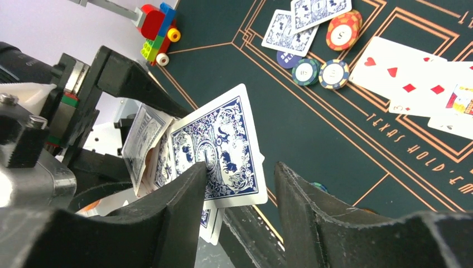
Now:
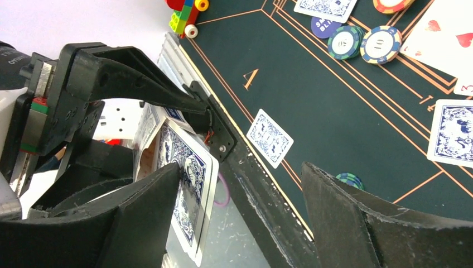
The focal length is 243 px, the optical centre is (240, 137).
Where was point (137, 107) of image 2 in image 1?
[111, 128]
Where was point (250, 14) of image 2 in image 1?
[221, 46]
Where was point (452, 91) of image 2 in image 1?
[387, 110]
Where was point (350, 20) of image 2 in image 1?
[308, 55]
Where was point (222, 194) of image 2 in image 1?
hidden
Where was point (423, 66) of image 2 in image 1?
[366, 91]
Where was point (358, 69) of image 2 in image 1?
[317, 93]
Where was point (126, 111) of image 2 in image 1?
[99, 133]
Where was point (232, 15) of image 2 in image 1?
[204, 46]
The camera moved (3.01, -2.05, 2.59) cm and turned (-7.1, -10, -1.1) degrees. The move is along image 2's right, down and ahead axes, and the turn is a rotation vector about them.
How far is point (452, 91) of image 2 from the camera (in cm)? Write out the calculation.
In image 1: (387, 110)
Lens distortion: small
Without the rotation = (387, 110) rotated by (7.1, 10, 1.1) degrees = (458, 77)
Disparity in y = 77 - 91 = -14 px
Pixels from centre = 77 - 137 = -60 px
Depth = (focal length × move down - pixels from centre × move ahead) / disparity = (243 × (-2.05) - (-60) × 2.59) / (-14) = (-498.15 - (-155.4)) / (-14) = -342.75 / (-14) = 24.5 cm
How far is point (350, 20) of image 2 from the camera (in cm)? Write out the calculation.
In image 1: (308, 55)
Lens distortion: small
Without the rotation = (308, 55) rotated by (7.1, 10, 1.1) degrees = (364, 14)
Disparity in x = 364 - 350 = 14 px
Pixels from centre = 364 - 240 = 124 px
Depth = (focal length × move right - pixels from centre × move ahead) / disparity = (243 × 3.01 - 124 × 2.59) / 14 = (731.43 - 321.16) / 14 = 410.27 / 14 = 29.3 cm
